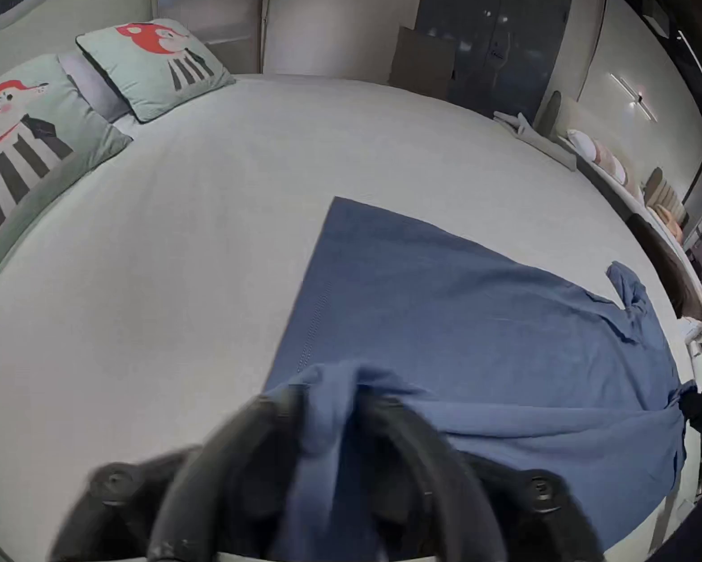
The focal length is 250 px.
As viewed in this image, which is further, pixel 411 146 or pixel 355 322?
pixel 411 146

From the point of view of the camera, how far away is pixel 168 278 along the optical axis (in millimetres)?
164

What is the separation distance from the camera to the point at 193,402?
0.387 feet

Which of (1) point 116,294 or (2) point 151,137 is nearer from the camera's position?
(1) point 116,294

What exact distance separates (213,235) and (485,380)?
244 mm

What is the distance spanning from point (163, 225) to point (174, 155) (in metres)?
0.174

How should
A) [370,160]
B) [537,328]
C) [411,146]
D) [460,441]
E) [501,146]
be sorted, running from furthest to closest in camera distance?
[501,146]
[411,146]
[370,160]
[537,328]
[460,441]

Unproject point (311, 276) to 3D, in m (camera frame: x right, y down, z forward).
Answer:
(-0.029, -0.003, 0.186)

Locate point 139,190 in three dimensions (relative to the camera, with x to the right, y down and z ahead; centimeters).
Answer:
(-25.4, -11.1, 22.5)

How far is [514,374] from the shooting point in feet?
0.533

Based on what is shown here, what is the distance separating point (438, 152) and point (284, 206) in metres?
0.302

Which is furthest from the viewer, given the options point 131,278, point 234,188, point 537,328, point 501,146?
point 501,146

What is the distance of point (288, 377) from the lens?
0.454 feet

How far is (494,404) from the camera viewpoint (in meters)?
0.146

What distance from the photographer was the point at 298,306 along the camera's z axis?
16.9 centimetres

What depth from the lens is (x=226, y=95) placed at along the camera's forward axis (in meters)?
0.514

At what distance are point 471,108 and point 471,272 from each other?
2699mm

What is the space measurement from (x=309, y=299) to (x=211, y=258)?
0.088 m

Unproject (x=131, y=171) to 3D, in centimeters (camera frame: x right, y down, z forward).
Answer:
(-30.9, -15.9, 25.0)

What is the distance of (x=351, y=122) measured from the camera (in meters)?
0.415

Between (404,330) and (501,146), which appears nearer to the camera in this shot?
(404,330)

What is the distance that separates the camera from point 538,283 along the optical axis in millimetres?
222
